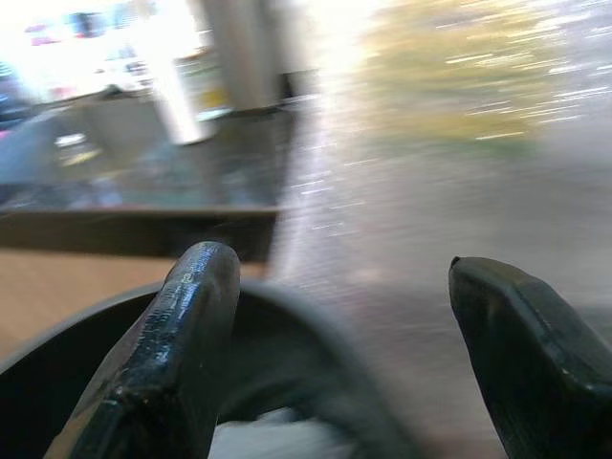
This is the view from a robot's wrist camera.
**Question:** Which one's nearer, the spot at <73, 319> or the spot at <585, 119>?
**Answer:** the spot at <585, 119>

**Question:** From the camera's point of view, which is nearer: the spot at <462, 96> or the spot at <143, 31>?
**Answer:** the spot at <462, 96>

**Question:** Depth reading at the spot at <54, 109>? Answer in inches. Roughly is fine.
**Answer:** 37 in

